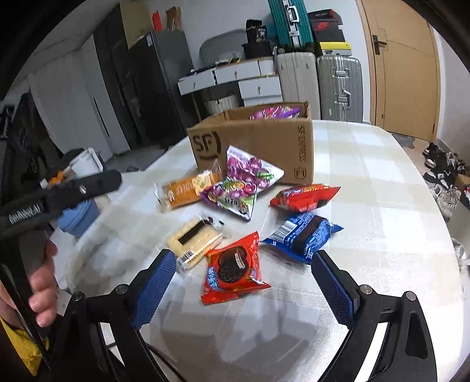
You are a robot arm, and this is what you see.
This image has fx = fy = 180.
Prompt: In the wrist camera's frame, what's the left/right, up/down and forward/back translation from the SF cardboard box at column 283, row 142 to the red Oreo packet at column 312, row 197?
(A) right: 21 millimeters; down: 74 millimeters; back: 45 millimeters
(B) left: 21 millimeters; down: 74 millimeters; back: 45 millimeters
(C) right: 21 millimeters; up: 74 millimeters; back: 45 millimeters
(D) left: 21 millimeters; up: 74 millimeters; back: 45 millimeters
Response: (A)

Prompt: If the fingers spread to 50 millimeters, is the red Oreo packet too wide for them?
(A) Yes
(B) No
Response: (B)

